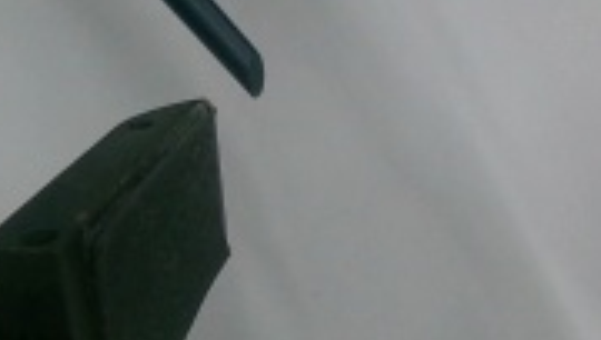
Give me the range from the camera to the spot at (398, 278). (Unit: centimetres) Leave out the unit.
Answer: 17.3
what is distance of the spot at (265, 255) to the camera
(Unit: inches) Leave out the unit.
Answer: 6.5
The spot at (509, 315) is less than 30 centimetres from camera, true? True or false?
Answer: True
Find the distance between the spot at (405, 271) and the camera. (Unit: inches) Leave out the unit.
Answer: 6.9
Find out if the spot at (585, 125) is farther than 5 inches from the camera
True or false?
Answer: True
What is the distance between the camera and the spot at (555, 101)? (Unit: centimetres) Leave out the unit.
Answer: 22.4
